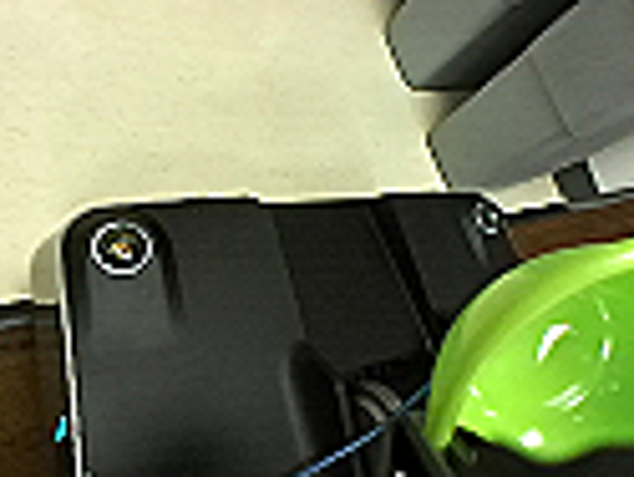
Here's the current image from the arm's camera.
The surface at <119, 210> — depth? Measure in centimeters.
The depth is 48.2 cm.

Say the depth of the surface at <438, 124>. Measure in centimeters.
About 107.3 cm from the camera.

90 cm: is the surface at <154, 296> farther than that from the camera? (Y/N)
N

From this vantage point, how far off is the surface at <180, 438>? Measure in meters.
That's 0.426 m.

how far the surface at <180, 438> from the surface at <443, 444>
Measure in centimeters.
Somewhere around 34.7 cm.

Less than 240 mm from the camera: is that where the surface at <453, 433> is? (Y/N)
Y

